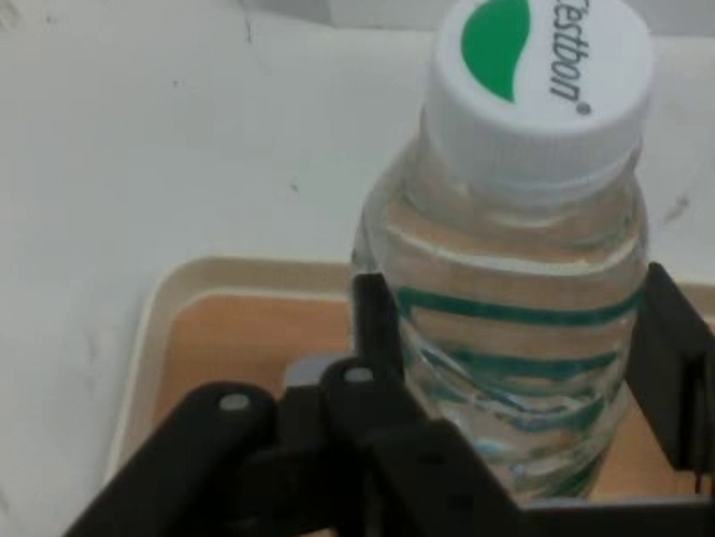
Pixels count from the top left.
Check if the surface at 280,309 is closer to camera than the surface at 658,523.
no
Checking: how far is the surface at 218,96 from my camera right now? [centimeters] Digits only.
41.6
From this vantage point, how far off is the surface at 667,78? [centimeters] Digits only.
40.8
Which one is closer to the lens, the surface at 11,51 or the surface at 143,469, in this image?
surface at 143,469
How far does the surface at 184,71 lie from the point of view of this shot? [centimeters] Digits only.
42.3
Measure the straight-line distance from the surface at 184,71 to the surface at 667,78. [centimeters] Digits only.
18.4
What is the direct line distance between the surface at 143,469 and the surface at 218,96? [centimeters] Digits only.
30.3
